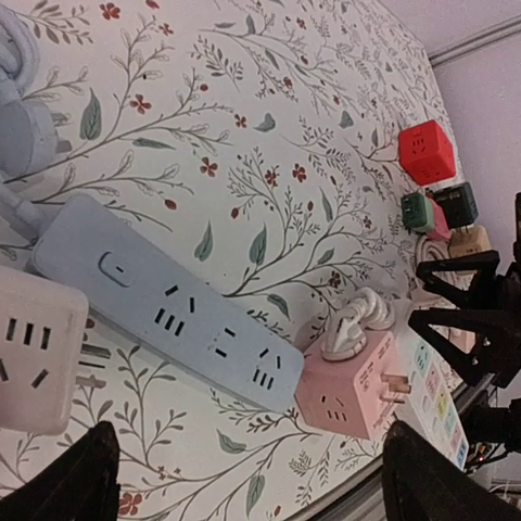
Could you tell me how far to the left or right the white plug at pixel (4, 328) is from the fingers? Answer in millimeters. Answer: left: 82 millimeters
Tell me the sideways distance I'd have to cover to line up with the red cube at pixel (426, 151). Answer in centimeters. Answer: right: 22.0 centimeters
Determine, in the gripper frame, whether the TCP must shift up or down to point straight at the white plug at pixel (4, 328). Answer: up
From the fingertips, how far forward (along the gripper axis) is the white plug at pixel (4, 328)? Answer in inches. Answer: 0.8 inches
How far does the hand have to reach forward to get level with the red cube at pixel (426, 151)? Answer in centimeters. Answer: 37.5 centimeters
